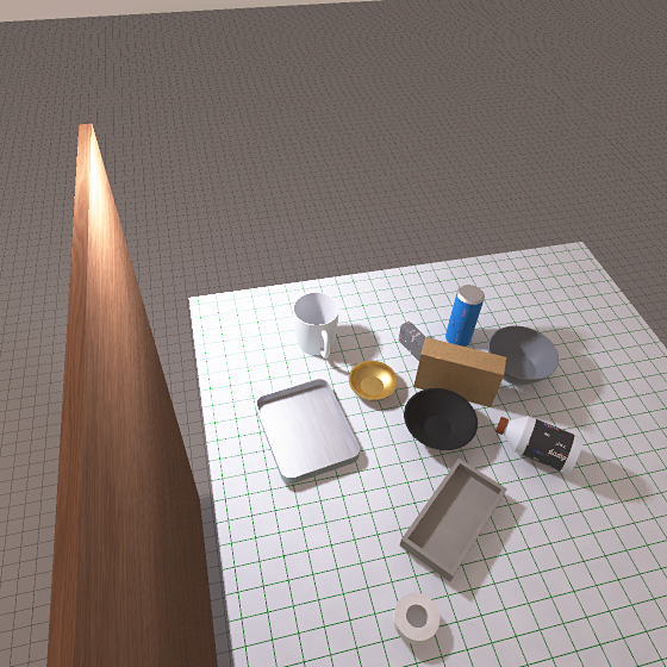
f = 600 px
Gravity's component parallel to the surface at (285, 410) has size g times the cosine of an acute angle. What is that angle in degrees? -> 90
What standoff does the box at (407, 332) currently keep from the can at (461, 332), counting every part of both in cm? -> 6
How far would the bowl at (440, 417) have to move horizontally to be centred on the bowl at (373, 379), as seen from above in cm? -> 15
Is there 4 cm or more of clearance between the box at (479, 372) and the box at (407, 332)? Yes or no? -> no
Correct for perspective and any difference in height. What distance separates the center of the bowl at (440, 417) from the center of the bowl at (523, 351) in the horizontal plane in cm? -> 22
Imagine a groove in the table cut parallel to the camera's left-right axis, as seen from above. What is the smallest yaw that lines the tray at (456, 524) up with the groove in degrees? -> 53
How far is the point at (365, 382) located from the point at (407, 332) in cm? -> 13
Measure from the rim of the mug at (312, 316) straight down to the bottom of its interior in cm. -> 10
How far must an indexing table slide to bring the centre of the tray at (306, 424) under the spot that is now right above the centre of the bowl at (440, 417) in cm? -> 24
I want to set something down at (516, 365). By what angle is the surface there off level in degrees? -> 0
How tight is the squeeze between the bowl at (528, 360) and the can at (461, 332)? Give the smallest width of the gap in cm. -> 4
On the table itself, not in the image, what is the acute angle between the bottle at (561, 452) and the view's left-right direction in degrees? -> 27
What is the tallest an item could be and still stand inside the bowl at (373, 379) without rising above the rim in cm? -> 2
